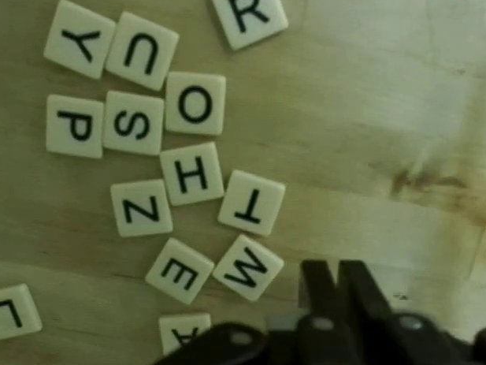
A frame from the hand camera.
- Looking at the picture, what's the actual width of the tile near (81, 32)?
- 0.019 meters
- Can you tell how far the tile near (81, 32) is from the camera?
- 0.179 meters
